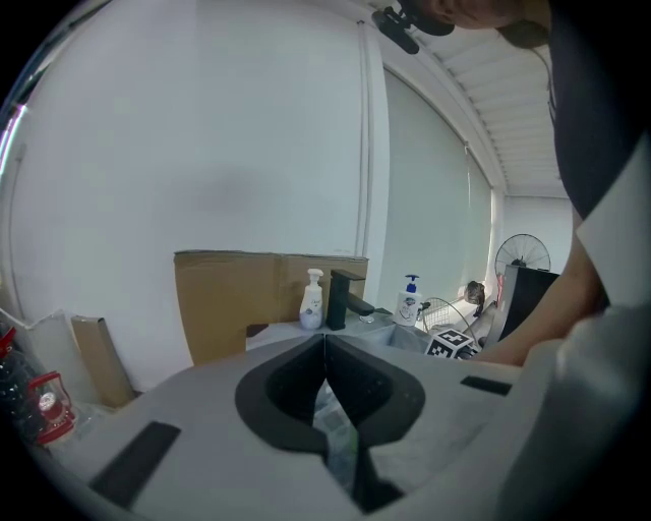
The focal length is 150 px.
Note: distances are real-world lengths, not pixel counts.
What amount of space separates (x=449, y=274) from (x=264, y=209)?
71.06 inches

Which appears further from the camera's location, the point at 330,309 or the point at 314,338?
the point at 330,309

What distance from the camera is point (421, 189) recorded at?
98.5 centimetres

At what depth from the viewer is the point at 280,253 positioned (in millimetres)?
440

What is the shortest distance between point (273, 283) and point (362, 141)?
0.628 metres

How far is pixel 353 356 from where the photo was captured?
3.05 inches

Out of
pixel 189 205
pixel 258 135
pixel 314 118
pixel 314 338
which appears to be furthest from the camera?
pixel 314 118

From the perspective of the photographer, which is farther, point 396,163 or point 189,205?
point 396,163

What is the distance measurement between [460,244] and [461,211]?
38.3cm

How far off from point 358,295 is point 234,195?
528 millimetres

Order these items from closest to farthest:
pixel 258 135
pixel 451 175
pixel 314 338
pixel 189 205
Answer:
pixel 314 338, pixel 189 205, pixel 258 135, pixel 451 175

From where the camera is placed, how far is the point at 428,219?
1.066 metres

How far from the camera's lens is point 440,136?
41.86 inches

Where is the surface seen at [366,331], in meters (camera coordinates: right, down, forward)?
(0.125, 0.212, 0.428)

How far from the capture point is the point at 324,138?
1.496ft

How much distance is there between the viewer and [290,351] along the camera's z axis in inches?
3.15

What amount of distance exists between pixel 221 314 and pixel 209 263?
6.04 inches

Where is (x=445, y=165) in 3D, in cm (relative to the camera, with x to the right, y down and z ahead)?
(115.8, -92.2, 111.7)

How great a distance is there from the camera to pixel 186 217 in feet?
1.071

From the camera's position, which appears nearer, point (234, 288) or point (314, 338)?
point (314, 338)

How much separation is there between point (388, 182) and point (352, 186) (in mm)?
168

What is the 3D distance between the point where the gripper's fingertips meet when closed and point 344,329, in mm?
361

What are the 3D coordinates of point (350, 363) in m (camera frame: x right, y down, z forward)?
(0.015, 0.060, 0.079)

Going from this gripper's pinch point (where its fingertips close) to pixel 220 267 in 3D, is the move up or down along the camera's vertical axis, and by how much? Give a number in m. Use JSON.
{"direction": "up", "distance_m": 0.036}

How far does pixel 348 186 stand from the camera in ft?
1.714

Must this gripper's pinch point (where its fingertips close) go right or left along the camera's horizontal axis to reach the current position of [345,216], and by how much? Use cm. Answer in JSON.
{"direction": "right", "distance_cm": 6.4}

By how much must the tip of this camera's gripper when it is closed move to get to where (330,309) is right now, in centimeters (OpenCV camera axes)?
(0.7, 9.1, 32.6)
